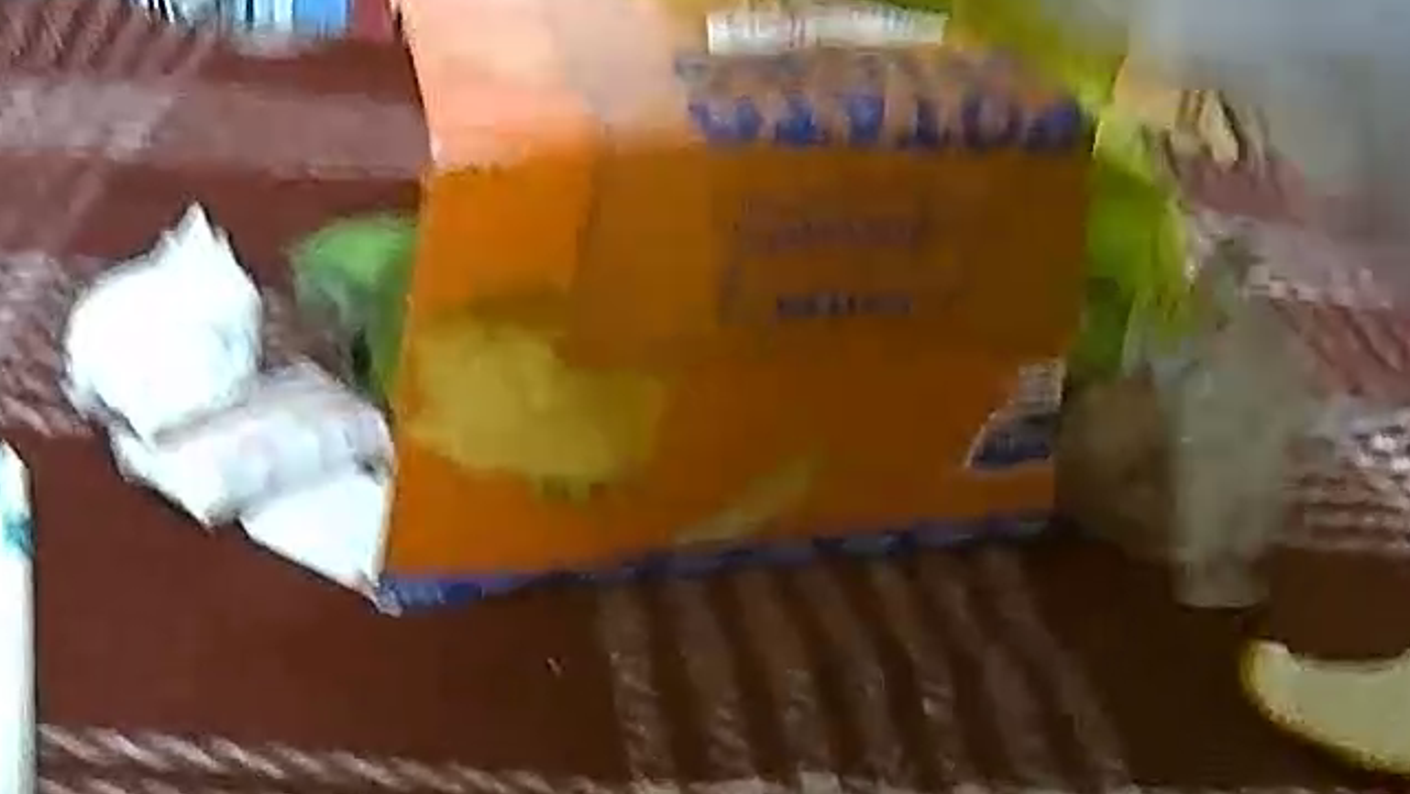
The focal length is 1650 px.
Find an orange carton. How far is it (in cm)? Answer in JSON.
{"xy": [751, 271], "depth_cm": 24.7}
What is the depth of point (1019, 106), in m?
0.25
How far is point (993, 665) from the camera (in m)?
0.28
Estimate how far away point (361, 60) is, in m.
0.54
